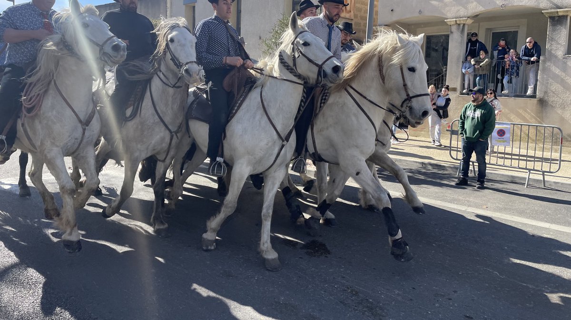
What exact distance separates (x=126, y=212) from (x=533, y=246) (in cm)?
496

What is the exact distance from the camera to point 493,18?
1577 cm

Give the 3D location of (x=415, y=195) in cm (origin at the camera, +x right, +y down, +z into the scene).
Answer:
(158, 43, 564)

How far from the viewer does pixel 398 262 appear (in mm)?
4617

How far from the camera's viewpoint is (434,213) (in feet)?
21.1

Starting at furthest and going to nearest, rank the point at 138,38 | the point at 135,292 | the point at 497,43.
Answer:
the point at 497,43, the point at 138,38, the point at 135,292

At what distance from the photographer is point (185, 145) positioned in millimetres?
5590

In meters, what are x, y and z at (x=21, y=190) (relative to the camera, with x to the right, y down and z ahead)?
(-3.78, 0.44, 6.66)

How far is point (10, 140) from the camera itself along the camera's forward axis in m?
4.77

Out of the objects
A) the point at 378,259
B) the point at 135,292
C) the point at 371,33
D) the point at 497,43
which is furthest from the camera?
the point at 497,43

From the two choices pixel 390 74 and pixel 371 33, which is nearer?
pixel 390 74

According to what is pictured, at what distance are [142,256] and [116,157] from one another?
193 centimetres

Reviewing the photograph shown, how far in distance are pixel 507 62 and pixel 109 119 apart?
12.7 m

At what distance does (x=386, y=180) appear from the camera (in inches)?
348

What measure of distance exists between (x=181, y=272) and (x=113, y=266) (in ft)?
2.15

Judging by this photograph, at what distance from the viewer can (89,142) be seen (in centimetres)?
479

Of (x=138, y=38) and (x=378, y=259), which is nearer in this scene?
(x=378, y=259)

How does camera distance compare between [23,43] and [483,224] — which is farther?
[483,224]

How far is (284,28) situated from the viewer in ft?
39.0

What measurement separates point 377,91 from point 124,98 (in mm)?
2790

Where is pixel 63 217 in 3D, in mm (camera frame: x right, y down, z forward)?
(-2171, 562, 4535)

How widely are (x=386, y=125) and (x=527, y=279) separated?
2.30 m

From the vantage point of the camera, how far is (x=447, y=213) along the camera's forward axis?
644 cm
